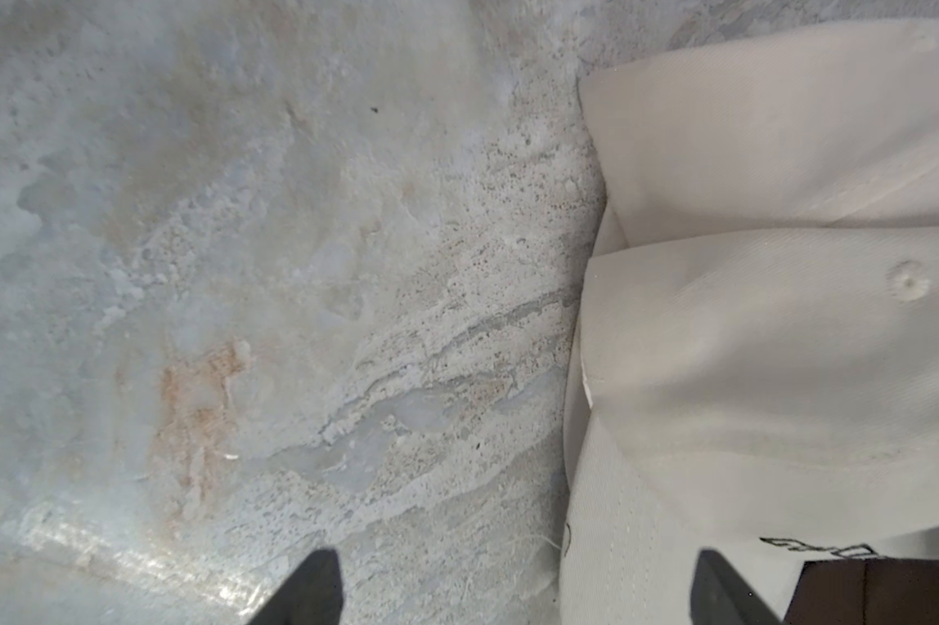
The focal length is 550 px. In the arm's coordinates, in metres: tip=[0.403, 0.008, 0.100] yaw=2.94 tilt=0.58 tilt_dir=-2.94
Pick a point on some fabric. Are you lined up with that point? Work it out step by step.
Fabric: pixel (875, 310)
Where the gripper would land: (372, 374)
Gap right in the picture ≈ 0.105 m
Gap up in the picture ≈ 0.026 m
Picture right, in the arm's axes = (cos(yaw), sin(yaw)) = (cos(2.94), sin(2.94)) = (-0.980, 0.200)
Picture up, in the arm's axes = (-sin(yaw), cos(yaw)) = (-0.200, -0.980)
Move = gap right × picture right + gap up × picture up = 0.105 × (-0.980, 0.200) + 0.026 × (-0.200, -0.980) = (-0.108, -0.004) m
New position = tip + move = (0.403, 0.008) + (-0.108, -0.004) = (0.295, 0.004) m
Length of the move = √((-0.108)² + (-0.004)²) = 0.108 m
Lined up (within 0.02 m)? 0.108 ≥ 0.02, so no
